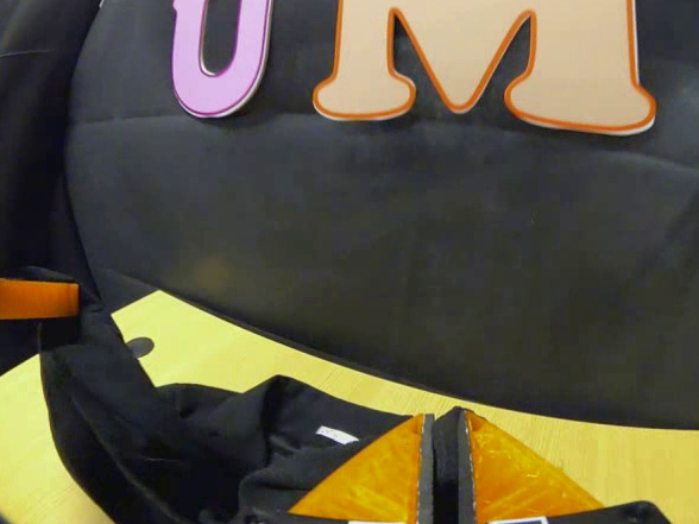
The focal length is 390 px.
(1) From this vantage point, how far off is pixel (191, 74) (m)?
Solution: Approx. 0.511 m.
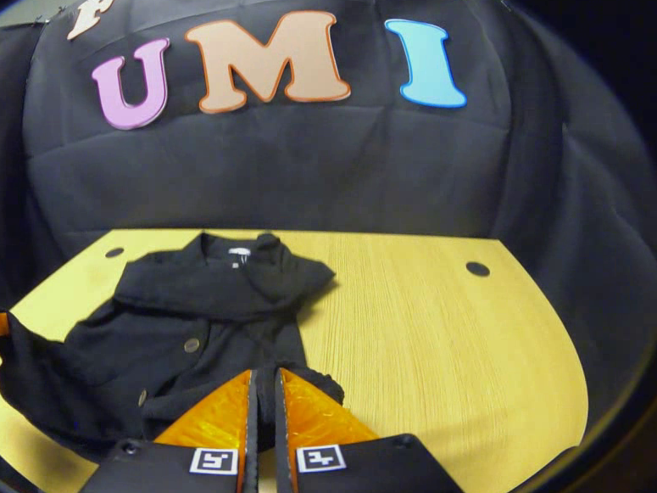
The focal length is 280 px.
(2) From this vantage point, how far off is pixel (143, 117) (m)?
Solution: Approx. 0.556 m.
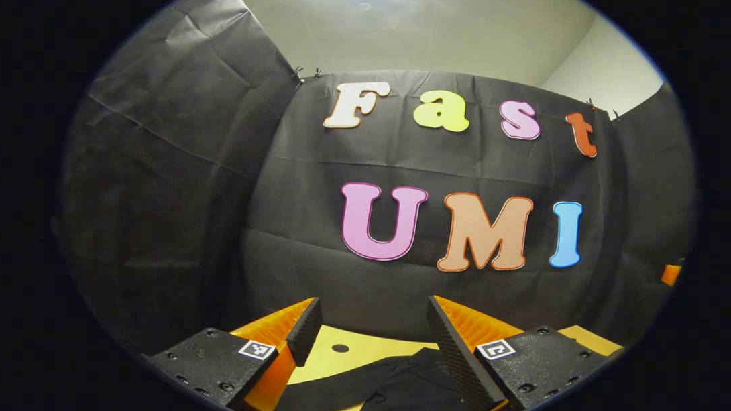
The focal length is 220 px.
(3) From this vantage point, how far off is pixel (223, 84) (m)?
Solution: Approx. 0.555 m.
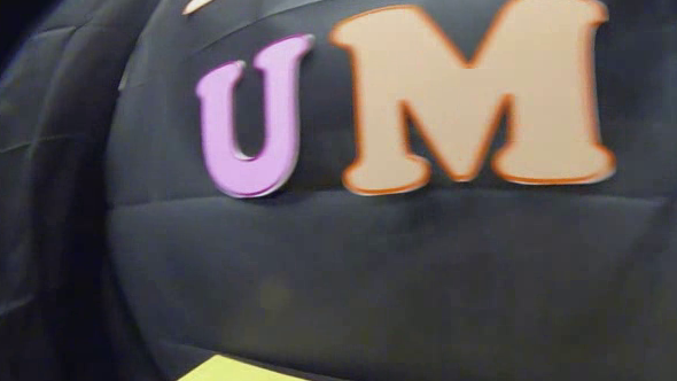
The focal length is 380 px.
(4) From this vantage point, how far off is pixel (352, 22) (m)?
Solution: Approx. 0.522 m.
